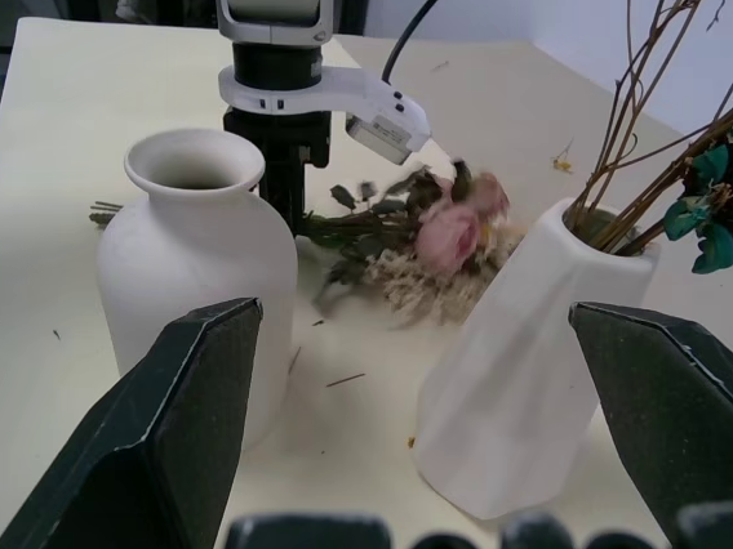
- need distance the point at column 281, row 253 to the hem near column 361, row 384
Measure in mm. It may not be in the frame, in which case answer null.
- null
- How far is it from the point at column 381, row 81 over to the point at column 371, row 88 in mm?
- 10 millimetres
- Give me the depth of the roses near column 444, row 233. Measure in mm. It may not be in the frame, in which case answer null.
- 333 millimetres
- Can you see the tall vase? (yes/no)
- yes
